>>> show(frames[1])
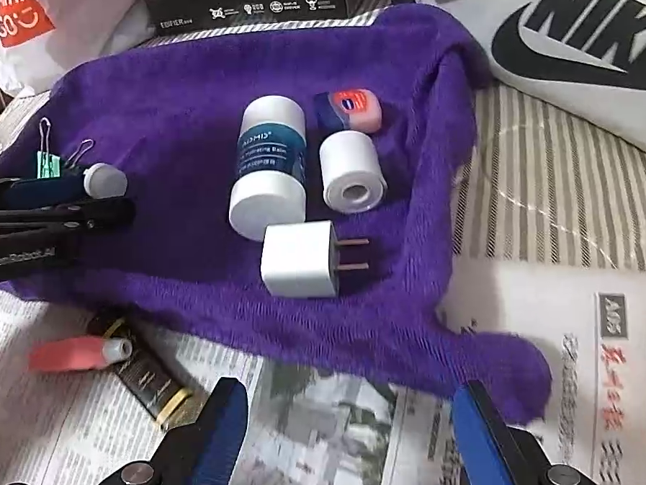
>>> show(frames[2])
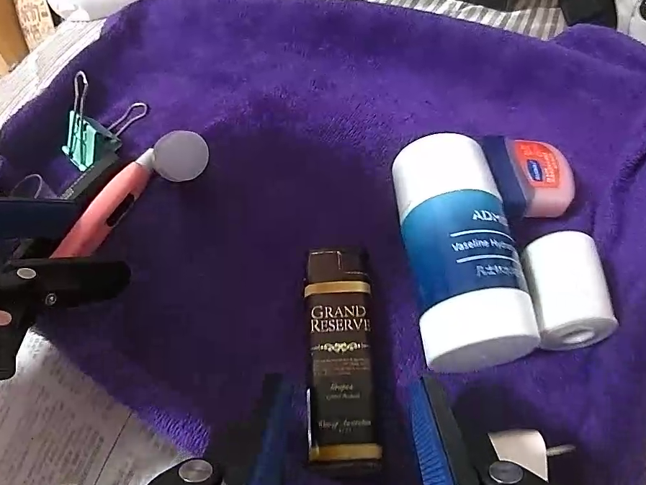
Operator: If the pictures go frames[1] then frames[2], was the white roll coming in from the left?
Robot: Yes.
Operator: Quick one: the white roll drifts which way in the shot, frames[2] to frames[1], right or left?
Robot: Left.
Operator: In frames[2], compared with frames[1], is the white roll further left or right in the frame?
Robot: Right.
